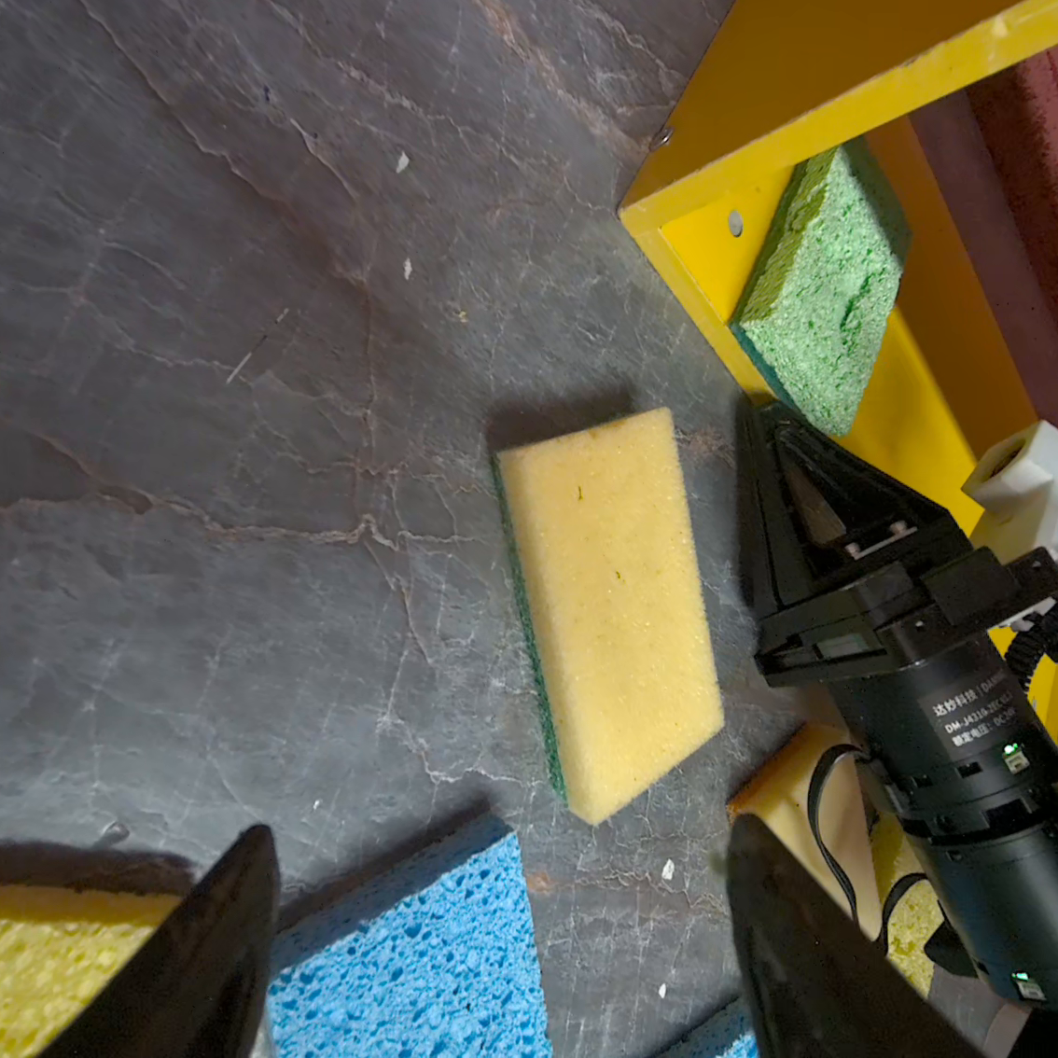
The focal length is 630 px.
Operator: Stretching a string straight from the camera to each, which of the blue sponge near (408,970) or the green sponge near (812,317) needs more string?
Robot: the green sponge
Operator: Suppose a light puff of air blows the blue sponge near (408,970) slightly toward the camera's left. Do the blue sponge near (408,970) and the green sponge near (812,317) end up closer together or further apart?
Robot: further apart
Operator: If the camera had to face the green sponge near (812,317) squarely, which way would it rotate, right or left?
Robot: right
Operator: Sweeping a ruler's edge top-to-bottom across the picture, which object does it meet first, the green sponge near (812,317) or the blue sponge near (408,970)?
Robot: the green sponge
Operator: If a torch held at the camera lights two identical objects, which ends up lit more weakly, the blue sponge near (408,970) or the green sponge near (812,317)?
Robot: the green sponge
